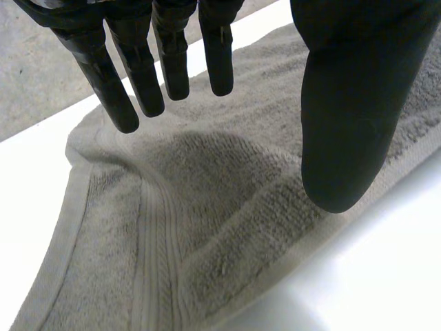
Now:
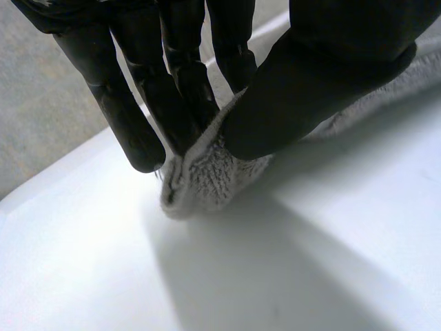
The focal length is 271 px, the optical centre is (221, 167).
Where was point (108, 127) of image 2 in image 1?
[16, 135]
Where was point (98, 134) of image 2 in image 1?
[4, 141]
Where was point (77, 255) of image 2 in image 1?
out of view
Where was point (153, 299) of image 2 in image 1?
out of view
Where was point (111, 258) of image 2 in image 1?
out of view
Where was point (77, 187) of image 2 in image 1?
out of view
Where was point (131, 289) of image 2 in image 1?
out of view
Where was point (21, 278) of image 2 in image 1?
out of view
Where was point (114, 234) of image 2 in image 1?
out of view
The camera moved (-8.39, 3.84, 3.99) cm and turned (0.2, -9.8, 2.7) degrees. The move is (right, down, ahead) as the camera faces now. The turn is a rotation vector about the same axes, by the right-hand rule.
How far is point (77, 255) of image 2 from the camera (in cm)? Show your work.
Same point in image 1: out of view, so can't triangulate
Estimated depth: about 22.6 cm
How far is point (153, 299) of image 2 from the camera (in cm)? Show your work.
Same point in image 1: out of view, so can't triangulate
Estimated depth: about 15.3 cm
